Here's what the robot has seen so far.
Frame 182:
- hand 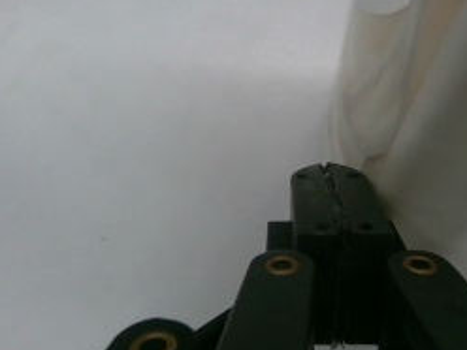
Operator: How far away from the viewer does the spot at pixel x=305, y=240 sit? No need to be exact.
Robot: 0.08 m
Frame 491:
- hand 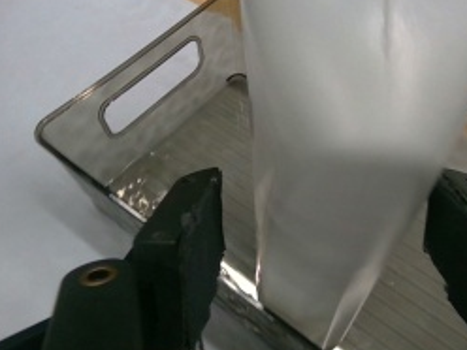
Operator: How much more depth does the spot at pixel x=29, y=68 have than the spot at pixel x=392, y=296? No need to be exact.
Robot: 0.13 m
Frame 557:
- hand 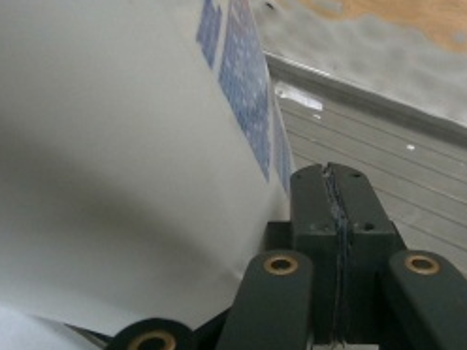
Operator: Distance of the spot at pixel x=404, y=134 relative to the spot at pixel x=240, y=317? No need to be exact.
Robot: 0.16 m
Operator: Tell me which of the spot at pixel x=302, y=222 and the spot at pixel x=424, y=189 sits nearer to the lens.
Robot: the spot at pixel x=302, y=222
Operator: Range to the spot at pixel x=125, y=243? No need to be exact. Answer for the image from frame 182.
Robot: 0.14 m
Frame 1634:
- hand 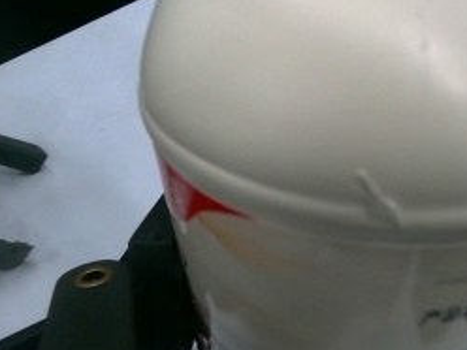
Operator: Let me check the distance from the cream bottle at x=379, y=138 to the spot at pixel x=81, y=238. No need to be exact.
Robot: 0.29 m
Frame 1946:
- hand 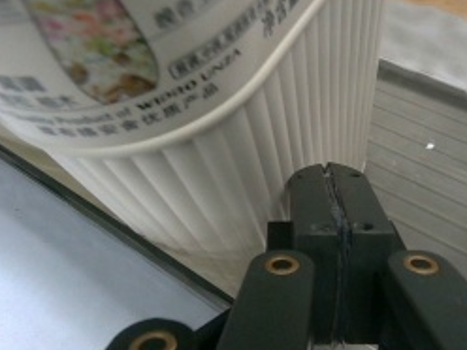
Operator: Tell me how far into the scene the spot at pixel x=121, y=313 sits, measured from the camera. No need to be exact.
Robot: 0.17 m
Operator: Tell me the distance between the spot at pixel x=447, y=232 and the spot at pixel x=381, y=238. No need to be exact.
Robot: 0.10 m
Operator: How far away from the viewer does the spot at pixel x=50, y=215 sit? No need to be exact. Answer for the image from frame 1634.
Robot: 0.32 m
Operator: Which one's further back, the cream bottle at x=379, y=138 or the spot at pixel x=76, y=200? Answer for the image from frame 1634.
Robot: the spot at pixel x=76, y=200
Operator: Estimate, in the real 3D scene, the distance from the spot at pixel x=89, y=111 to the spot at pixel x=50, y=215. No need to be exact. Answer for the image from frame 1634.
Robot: 0.11 m
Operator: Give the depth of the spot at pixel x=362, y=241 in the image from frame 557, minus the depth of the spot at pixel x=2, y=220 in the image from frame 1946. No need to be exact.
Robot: -0.13 m
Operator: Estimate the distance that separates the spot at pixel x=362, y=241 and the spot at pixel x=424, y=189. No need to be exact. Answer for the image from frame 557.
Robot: 0.11 m
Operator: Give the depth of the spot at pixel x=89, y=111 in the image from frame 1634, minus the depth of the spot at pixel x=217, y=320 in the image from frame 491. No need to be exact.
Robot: 0.15 m
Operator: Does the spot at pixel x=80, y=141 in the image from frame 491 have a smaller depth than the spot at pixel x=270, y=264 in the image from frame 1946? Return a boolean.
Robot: false
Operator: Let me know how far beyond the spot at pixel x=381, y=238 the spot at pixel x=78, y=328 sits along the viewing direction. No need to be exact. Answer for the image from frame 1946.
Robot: 0.10 m
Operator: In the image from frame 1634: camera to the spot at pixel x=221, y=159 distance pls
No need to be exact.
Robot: 0.05 m
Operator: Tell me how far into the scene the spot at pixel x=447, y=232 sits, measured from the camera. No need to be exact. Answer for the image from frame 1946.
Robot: 0.16 m
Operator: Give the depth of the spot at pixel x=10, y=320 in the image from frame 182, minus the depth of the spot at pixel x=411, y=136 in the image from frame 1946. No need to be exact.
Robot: -0.05 m
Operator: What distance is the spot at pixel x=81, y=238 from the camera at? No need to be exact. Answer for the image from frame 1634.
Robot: 0.31 m
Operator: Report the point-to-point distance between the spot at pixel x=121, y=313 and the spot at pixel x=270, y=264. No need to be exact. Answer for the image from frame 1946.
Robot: 0.12 m
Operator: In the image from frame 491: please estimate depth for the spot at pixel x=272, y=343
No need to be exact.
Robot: 0.21 m
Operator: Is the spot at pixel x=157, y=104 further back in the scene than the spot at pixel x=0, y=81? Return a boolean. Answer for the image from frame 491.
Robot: false
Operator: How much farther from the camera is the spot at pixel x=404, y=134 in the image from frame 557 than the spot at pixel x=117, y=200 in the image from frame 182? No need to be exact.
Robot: 0.04 m
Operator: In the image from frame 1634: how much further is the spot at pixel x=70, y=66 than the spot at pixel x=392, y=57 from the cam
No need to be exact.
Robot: 0.39 m
